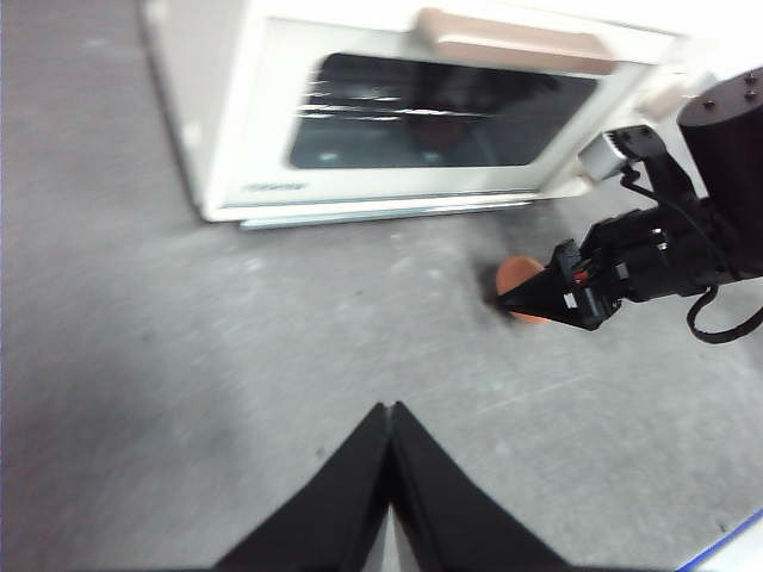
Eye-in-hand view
- Looking at this frame, how far are the fingertips from the egg at (521, 278) (inches)?
- About 13.3 inches.
